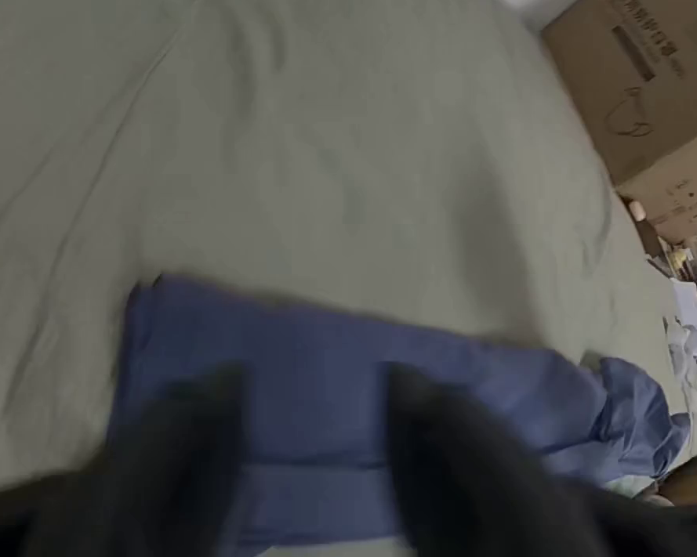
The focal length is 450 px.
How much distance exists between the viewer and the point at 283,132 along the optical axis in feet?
1.03

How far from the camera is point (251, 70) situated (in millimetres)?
316

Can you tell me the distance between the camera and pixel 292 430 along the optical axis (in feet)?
0.78

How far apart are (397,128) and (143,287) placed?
0.957ft

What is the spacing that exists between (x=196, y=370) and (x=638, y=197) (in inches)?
42.12

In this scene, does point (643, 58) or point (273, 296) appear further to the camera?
point (643, 58)

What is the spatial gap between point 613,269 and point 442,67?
0.44 m

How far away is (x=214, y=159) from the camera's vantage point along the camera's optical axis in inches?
10.56

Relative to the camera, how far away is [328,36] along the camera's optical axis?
1.319 feet

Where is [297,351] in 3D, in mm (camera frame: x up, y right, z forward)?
(-43, -29, 256)

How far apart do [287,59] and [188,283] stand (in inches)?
8.99

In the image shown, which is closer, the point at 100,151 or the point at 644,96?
the point at 100,151

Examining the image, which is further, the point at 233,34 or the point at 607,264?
the point at 607,264

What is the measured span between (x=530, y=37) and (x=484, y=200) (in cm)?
83.1

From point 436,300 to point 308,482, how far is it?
182mm

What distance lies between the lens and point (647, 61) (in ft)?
2.75

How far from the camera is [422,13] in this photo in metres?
0.58

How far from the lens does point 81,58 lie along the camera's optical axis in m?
0.22

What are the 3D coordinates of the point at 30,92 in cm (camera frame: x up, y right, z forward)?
(9.9, -18.5, 19.8)

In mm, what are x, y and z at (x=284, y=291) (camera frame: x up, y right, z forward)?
(-9, -39, 270)

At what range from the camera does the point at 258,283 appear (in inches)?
10.24

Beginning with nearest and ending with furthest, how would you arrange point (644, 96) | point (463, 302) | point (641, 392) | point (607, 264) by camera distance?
point (463, 302) → point (641, 392) → point (607, 264) → point (644, 96)

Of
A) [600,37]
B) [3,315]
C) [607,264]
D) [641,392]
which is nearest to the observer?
[3,315]
